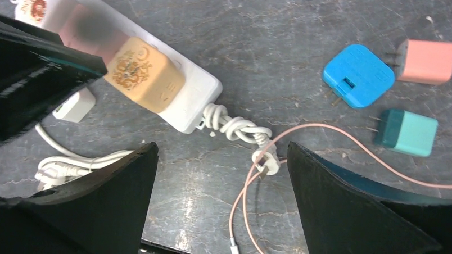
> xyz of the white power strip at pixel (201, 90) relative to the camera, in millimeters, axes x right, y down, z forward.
[-27, -35, 292]
